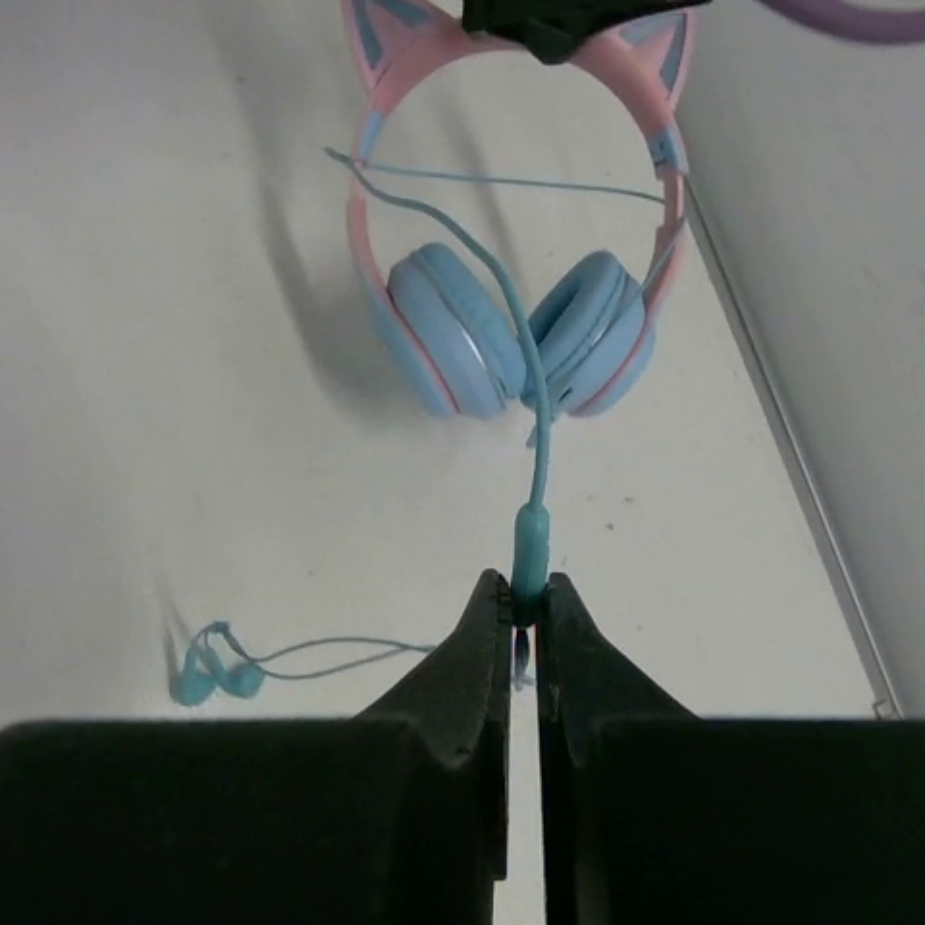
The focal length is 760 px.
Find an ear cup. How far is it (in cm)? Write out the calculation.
Location: (449, 309)
Edge pixels: (414, 254), (506, 403)
Apparent span = sqrt((506 - 414)**2 + (403 - 254)**2) = 175 px
Physical span ~ 8.1 cm
Depth = focal length * physical span / apparent span = 760 * 8.1 / 175 = 35.2 cm
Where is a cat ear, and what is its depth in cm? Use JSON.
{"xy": [660, 39], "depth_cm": 36.7}
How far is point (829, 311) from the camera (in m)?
0.65
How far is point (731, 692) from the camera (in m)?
0.54
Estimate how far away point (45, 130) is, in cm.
36.9
